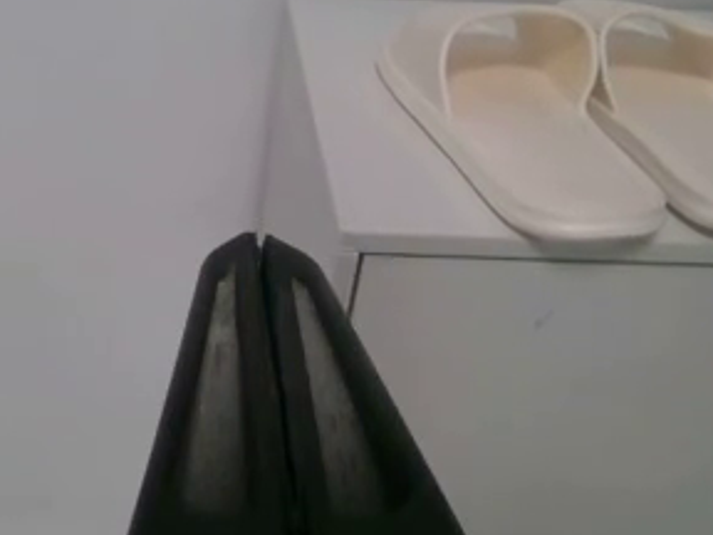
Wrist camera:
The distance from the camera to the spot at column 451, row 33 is 0.341 m.
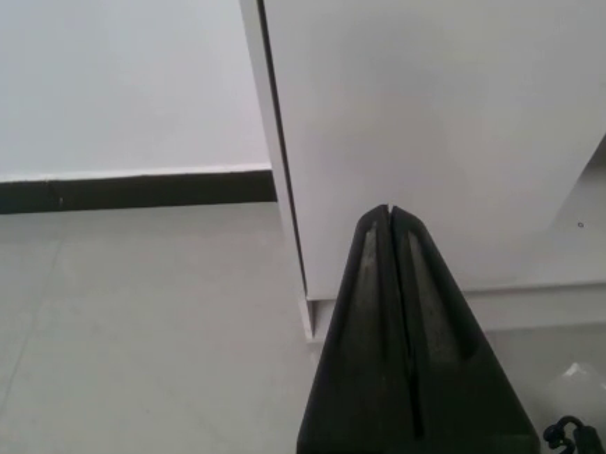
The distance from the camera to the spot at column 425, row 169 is 0.310 m.
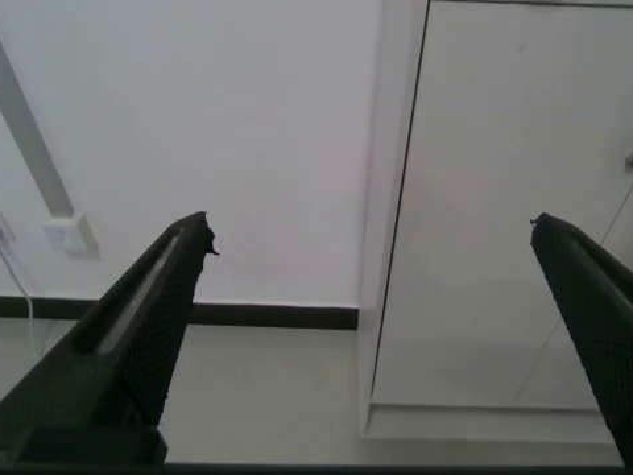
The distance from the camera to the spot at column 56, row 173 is 0.678 m.
